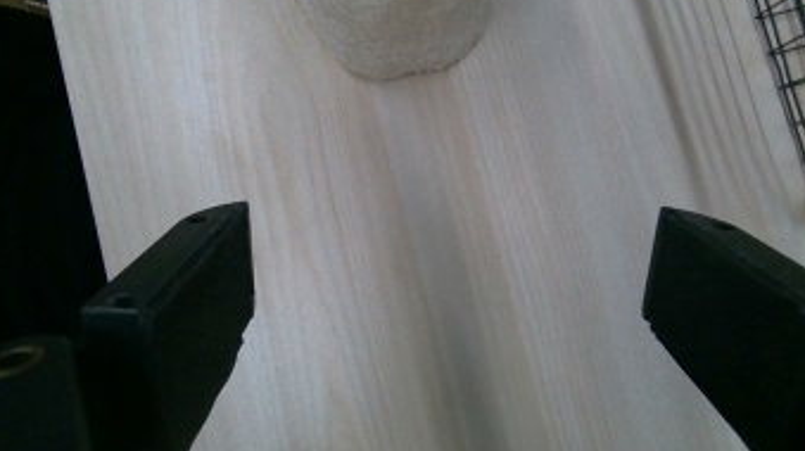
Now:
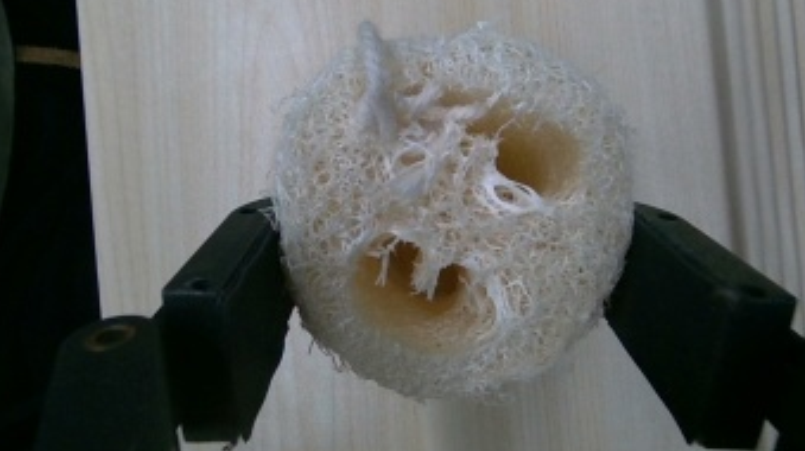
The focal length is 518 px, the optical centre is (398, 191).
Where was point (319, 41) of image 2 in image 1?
out of view
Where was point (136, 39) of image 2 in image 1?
out of view
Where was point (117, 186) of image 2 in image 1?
[76, 14]
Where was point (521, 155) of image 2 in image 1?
out of view
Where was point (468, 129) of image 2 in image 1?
out of view
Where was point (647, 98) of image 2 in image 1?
out of view
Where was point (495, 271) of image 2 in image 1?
out of view
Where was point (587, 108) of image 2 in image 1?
out of view
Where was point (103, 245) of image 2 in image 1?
[68, 69]
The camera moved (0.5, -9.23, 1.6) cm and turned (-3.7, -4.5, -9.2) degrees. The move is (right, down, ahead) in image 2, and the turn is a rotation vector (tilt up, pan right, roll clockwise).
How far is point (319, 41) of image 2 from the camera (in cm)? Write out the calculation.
Match in image 1: out of view, so can't triangulate
Depth by eye ≈ 16.9 cm
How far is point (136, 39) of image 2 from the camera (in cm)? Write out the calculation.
Match in image 1: out of view, so can't triangulate
Depth by eye ≈ 17.5 cm
